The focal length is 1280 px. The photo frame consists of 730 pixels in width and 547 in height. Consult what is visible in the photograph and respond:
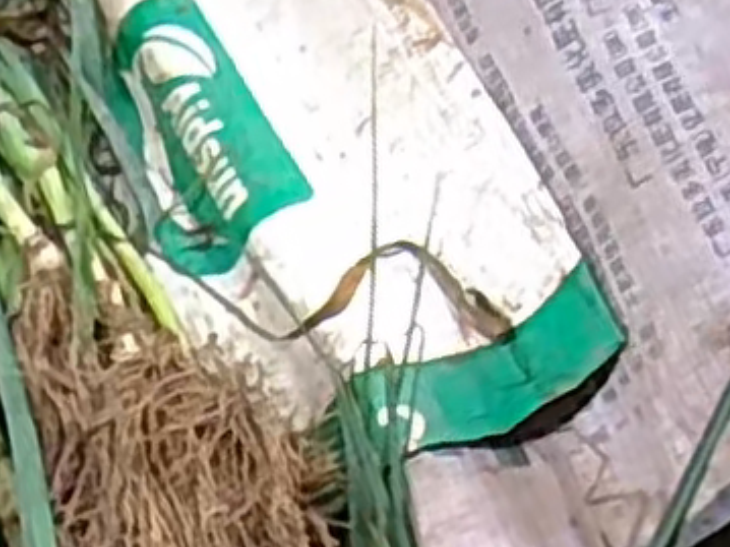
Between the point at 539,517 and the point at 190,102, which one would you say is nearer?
the point at 539,517

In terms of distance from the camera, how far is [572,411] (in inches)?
28.33

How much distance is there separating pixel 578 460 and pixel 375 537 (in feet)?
0.429

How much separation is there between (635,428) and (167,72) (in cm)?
39.3

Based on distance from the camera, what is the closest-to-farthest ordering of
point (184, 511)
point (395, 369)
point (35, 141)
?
point (184, 511)
point (395, 369)
point (35, 141)

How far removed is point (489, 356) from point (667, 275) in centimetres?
11.4

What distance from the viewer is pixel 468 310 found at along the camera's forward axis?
0.738 metres

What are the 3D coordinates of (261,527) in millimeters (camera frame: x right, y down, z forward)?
(-48, 118, 600)

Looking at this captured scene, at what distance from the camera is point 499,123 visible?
0.759 meters

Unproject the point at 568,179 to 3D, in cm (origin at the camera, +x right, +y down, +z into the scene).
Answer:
(11.5, -5.3, 72.4)

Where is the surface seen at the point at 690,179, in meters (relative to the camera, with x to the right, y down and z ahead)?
(0.168, -0.048, 0.662)

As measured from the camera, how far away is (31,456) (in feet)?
2.059

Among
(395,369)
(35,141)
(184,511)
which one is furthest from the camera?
(35,141)

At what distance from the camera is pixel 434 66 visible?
31.31 inches

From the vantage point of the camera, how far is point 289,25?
88.8cm

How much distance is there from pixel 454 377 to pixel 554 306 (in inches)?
2.66

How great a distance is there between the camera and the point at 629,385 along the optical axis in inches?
26.92

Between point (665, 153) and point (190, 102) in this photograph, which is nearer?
point (665, 153)

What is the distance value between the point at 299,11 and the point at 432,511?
0.395 m

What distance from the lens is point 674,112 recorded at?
2.220 feet

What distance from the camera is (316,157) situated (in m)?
0.821
